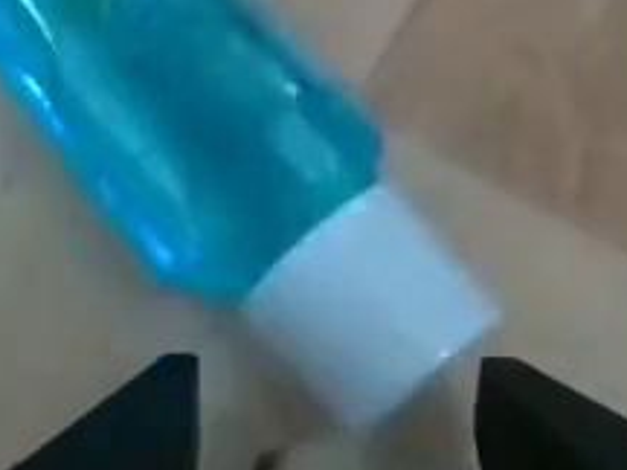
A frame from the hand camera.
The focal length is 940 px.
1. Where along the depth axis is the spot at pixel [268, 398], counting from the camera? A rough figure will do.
0.11 m.
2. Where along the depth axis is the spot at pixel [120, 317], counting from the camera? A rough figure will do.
0.11 m.
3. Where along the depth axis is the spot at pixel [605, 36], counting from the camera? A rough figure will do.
0.14 m.
